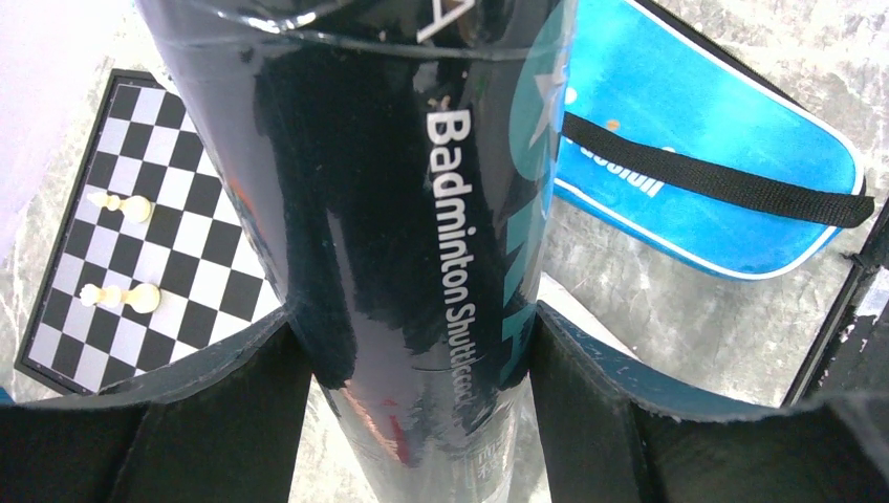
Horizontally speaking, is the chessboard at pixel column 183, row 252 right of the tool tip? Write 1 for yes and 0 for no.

0

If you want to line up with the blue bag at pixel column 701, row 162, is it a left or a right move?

Right

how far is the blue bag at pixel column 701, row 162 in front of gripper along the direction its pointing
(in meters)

Roughly 0.133 meters

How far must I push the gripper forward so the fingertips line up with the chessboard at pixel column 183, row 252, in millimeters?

Roughly 165 millimeters

